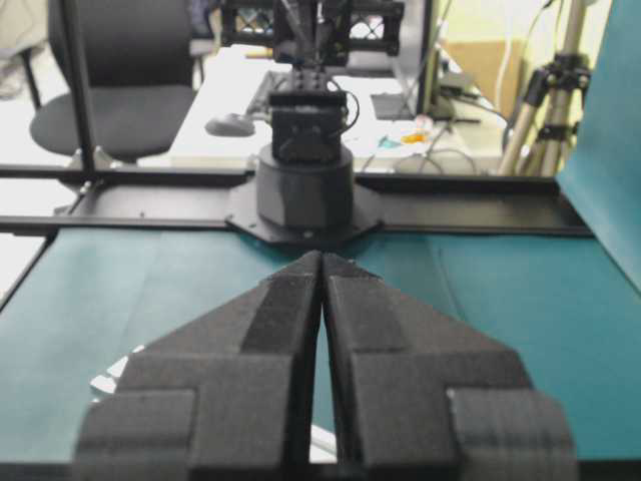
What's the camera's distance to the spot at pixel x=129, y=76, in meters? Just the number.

2.056

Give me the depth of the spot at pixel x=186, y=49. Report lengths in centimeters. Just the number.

204.3

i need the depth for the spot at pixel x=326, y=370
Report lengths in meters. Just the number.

0.596

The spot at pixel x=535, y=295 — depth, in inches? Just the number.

28.3

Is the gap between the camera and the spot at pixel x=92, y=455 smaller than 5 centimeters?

No.

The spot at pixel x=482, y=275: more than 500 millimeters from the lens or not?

Yes.

